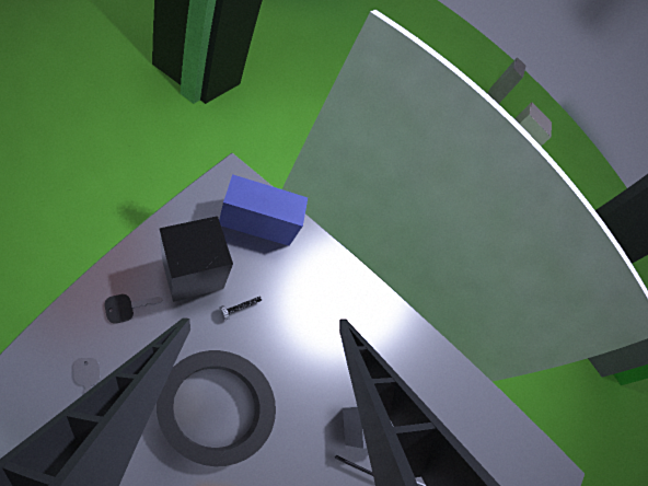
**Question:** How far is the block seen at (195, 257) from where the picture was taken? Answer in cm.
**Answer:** 27.9

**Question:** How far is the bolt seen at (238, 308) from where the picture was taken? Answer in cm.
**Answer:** 33.5

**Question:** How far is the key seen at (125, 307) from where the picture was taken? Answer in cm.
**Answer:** 29.7

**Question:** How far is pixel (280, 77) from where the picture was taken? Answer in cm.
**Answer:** 173.6

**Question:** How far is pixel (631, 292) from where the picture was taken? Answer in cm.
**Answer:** 48.8

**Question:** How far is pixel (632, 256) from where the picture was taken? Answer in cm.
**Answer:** 96.7

